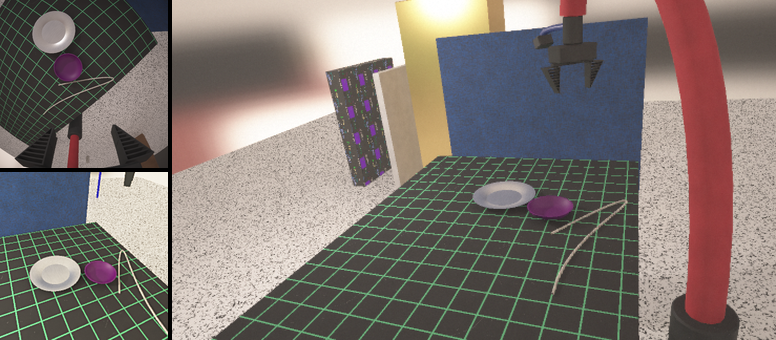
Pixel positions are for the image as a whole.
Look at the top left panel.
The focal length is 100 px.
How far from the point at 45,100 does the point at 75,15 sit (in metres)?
0.399

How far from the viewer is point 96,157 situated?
6.821 ft

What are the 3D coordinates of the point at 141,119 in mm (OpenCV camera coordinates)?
(1106, 665, 1562)

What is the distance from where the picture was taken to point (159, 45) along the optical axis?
3.430 feet

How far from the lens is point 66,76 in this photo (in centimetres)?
39.2

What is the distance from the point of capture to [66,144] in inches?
70.80

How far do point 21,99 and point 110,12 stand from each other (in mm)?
581

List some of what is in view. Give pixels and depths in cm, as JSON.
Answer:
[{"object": "plate", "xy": [54, 32], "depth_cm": 32.7}, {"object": "bowl", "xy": [68, 67], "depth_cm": 38.4}]

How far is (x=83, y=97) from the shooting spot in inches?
17.42

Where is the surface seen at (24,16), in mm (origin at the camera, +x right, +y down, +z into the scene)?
(-247, -292, 292)

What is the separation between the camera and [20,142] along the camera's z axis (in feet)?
6.174

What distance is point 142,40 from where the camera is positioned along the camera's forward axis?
13.41 inches

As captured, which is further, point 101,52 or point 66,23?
point 101,52

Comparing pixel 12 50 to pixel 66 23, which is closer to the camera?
pixel 66 23

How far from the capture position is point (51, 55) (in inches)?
14.41

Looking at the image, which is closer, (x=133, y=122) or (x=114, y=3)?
(x=114, y=3)

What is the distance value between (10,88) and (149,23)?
34.63 inches

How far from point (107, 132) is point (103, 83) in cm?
157.8
